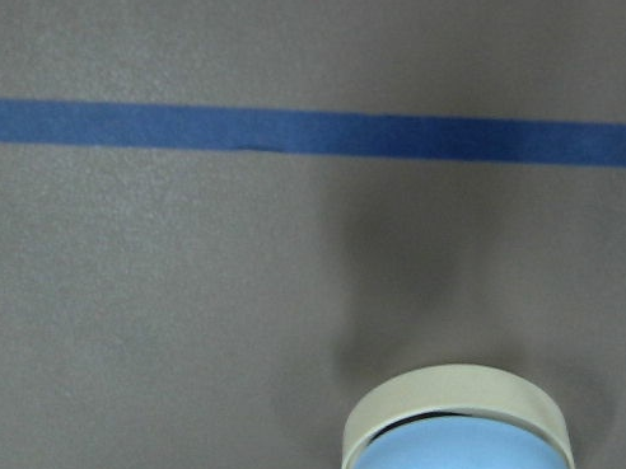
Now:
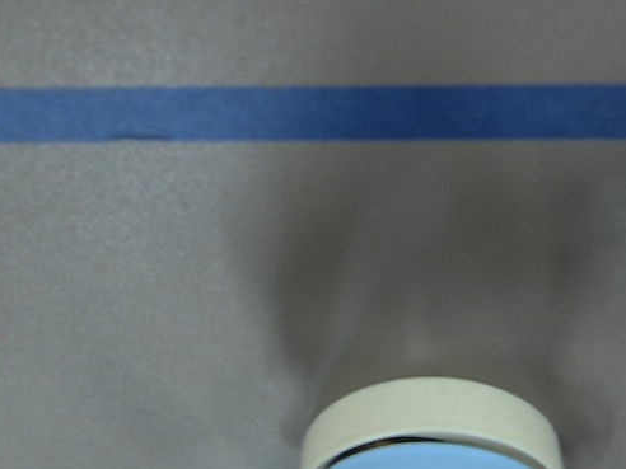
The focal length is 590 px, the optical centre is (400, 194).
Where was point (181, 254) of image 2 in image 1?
[270, 246]
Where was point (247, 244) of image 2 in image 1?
[327, 240]
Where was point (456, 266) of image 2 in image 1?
[496, 265]
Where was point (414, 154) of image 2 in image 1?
[472, 171]
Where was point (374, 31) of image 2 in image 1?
[454, 74]
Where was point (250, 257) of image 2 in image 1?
[327, 251]
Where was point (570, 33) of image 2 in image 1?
[603, 84]
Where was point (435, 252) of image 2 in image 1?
[481, 253]
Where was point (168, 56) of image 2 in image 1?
[290, 85]
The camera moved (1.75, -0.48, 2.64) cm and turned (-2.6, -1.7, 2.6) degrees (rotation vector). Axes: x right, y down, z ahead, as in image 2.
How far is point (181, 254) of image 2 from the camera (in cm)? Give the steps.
Same point in image 1: (270, 246)
Lens distortion: small
Corrected for the turn = (270, 246) rotated by (2.6, 1.7, -2.6) degrees = (290, 224)
Parallax in x = 290 − 181 = 109 px
Pixels from centre = 290 − 400 = -110 px
Depth = (focal length × move right − pixels from centre × move ahead) ÷ parallax = (590 × 1.75 − (-110) × 2.64) ÷ 109 = (1032.5 − (-290.4)) ÷ 109 = 1322.9 ÷ 109 = 12.1 cm
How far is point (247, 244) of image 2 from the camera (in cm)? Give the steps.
Same point in image 1: (327, 240)
Lens distortion: small
Corrected for the turn = (327, 240) rotated by (2.6, 1.7, -2.6) degrees = (346, 216)
Parallax in x = 346 − 247 = 99 px
Pixels from centre = 346 − 400 = -54 px
Depth = (focal length × move right − pixels from centre × move ahead) ÷ parallax = (590 × 1.75 − (-54) × 2.64) ÷ 99 = (1032.5 − (-142.56)) ÷ 99 = 1175.06 ÷ 99 = 11.9 cm
